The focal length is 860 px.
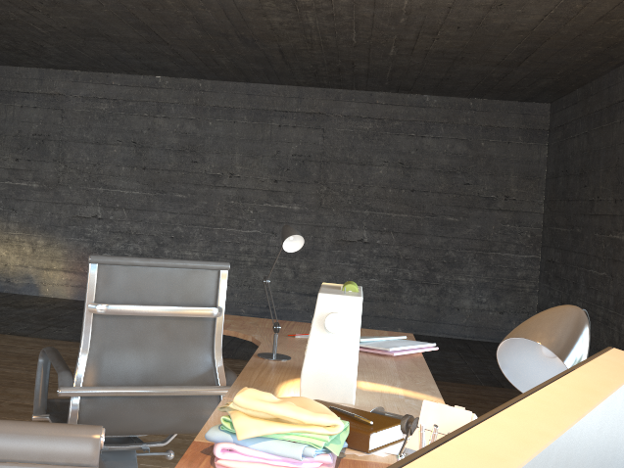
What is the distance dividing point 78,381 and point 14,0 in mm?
4404

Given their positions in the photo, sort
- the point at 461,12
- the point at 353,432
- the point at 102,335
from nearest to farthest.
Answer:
1. the point at 353,432
2. the point at 102,335
3. the point at 461,12

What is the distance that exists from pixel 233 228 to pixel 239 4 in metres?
4.22

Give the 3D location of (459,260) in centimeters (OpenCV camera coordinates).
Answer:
(159, 28, 951)

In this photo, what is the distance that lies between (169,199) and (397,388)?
7490 mm

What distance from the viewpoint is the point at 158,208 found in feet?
31.7

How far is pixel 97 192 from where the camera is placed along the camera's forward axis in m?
9.68

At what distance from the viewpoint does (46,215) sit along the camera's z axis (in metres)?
9.72

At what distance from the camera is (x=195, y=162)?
378 inches

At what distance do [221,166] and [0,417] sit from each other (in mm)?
5479

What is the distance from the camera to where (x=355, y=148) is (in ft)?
31.2

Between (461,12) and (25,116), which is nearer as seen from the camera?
(461,12)

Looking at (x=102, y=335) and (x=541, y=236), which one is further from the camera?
(x=541, y=236)

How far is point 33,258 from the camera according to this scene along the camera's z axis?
31.9ft

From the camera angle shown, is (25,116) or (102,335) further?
(25,116)

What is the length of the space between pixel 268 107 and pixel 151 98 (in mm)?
1346

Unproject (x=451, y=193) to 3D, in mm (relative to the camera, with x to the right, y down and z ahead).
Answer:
(1503, -449, 9488)

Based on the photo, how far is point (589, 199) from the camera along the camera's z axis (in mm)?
7630

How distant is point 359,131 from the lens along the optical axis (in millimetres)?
9513

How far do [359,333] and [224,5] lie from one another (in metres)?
4.07

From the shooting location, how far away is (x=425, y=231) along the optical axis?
9515 mm

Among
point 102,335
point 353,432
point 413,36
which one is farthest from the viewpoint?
point 413,36

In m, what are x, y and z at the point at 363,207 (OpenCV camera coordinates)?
(0.56, -0.30, 9.53)
